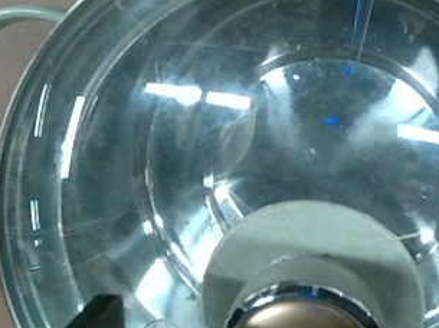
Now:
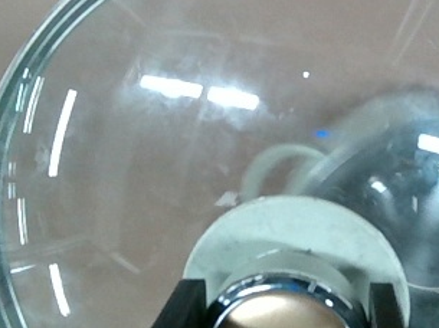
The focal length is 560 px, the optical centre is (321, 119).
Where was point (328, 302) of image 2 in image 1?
moved
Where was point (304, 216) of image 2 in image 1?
moved
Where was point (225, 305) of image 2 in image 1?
moved
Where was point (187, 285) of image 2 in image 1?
on the gripper
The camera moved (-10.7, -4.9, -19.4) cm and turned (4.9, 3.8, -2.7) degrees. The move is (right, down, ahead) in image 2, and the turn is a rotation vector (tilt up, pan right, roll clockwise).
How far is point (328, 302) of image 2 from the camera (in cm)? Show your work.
Match in image 1: it moved, so can't triangulate
Estimated depth ≈ 13.9 cm
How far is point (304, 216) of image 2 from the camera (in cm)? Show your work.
Match in image 1: it moved, so can't triangulate
Estimated depth ≈ 15.9 cm
